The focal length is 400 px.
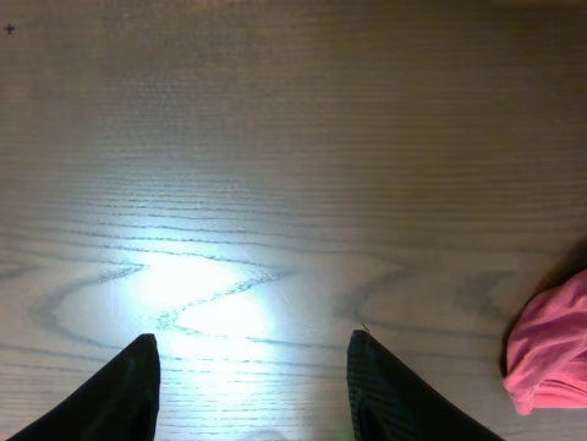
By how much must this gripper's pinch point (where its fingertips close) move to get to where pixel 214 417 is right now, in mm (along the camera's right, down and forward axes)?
(-56, 131, 234)

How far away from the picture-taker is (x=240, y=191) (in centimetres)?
27.6

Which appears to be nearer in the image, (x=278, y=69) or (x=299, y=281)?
(x=278, y=69)

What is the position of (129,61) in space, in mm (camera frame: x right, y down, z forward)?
(-106, -102, 245)

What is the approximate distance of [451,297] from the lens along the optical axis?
315 millimetres

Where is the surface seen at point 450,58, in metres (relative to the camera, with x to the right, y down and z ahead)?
(0.100, -0.105, 0.266)

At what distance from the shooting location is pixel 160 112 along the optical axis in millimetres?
255

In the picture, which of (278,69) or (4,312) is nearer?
(278,69)

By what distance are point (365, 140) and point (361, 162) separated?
0.01m

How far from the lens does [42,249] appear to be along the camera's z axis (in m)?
0.27

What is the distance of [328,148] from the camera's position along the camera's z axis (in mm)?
274

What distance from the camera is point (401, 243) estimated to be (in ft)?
0.98

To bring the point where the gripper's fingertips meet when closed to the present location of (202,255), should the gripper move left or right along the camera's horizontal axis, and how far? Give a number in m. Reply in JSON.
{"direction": "left", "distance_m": 0.057}

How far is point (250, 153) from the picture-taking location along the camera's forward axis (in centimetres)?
26.9

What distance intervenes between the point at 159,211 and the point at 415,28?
207 mm

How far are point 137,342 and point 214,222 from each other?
7.87 inches

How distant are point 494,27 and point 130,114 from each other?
0.24 m

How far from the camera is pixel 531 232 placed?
30.6 cm

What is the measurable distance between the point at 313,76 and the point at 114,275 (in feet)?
0.66

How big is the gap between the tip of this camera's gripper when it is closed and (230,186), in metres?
0.19

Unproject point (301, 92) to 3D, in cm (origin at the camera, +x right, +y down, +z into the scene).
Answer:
(0.5, -8.4, 26.2)

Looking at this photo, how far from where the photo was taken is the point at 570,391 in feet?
1.09

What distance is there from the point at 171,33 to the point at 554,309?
12.81 inches

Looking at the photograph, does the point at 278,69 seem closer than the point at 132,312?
Yes

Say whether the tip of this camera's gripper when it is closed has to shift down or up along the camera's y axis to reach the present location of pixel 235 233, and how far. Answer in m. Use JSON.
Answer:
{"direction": "up", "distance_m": 0.025}
